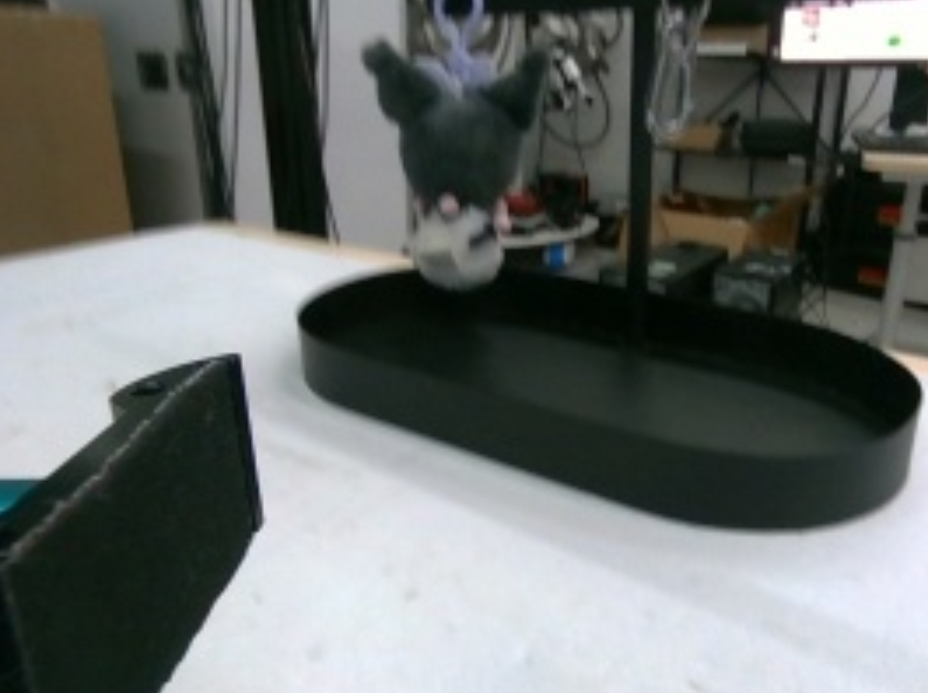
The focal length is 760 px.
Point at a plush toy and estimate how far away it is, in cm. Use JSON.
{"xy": [460, 117], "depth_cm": 38.3}
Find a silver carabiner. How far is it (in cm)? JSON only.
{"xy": [677, 29], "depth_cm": 34.2}
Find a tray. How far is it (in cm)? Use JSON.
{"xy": [730, 418], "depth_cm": 34.4}
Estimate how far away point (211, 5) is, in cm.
179.2
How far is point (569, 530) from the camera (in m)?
0.261
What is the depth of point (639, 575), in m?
0.239
